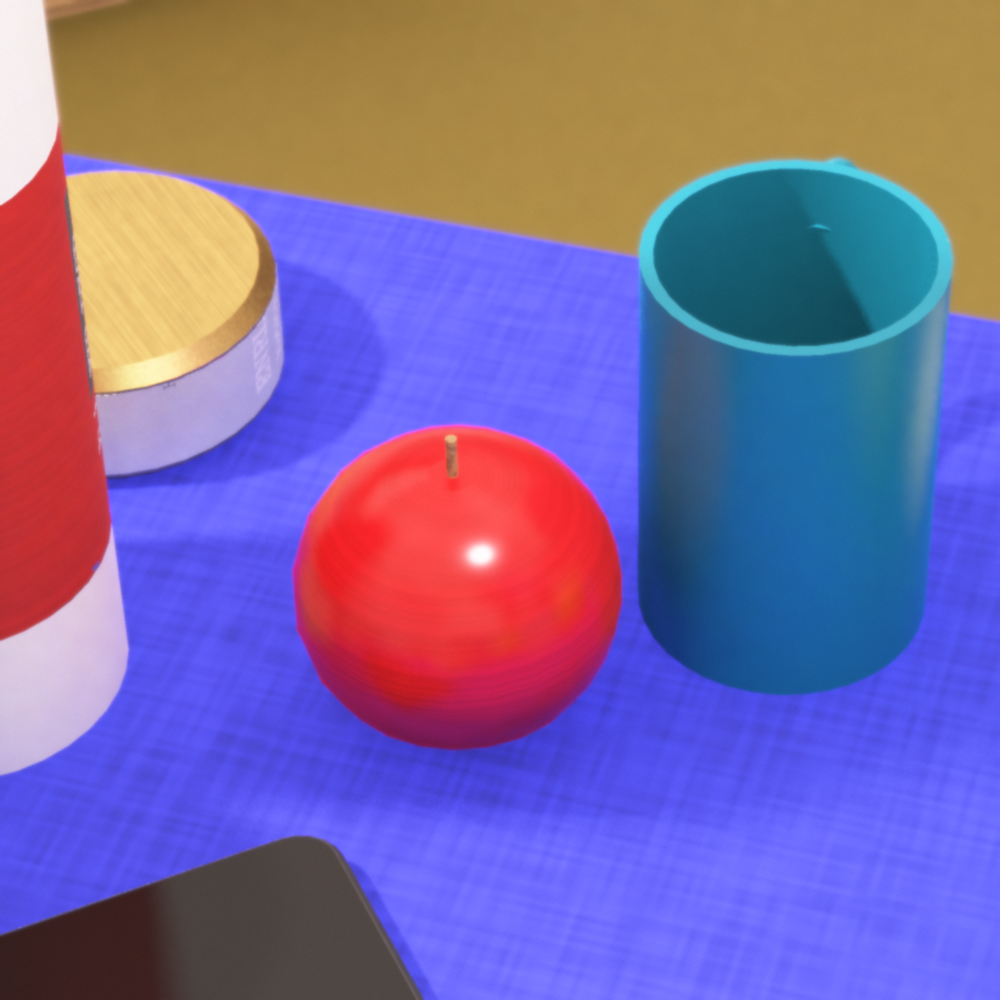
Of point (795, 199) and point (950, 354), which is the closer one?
point (795, 199)

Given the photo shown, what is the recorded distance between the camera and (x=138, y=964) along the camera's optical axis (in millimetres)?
735

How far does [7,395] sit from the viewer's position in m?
0.722

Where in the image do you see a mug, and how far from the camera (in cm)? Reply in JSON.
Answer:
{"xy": [789, 435], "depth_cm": 74.7}

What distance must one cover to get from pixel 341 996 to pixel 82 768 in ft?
0.312

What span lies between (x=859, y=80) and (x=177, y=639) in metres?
1.620

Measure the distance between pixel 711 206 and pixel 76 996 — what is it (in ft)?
0.719

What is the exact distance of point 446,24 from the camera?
2434 mm

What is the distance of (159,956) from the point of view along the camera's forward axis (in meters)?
0.736

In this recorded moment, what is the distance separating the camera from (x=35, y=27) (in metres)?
0.687

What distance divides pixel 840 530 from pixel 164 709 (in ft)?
0.519

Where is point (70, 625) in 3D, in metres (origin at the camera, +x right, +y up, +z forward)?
(-0.094, -0.027, 0.773)

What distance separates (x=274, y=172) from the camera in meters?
2.315

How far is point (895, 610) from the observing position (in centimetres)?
79.5

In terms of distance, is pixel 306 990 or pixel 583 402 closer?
pixel 306 990

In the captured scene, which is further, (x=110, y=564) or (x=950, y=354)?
(x=950, y=354)

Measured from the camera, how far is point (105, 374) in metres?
0.835

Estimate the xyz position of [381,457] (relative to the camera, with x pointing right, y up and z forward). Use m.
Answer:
(-0.026, 0.009, 0.767)
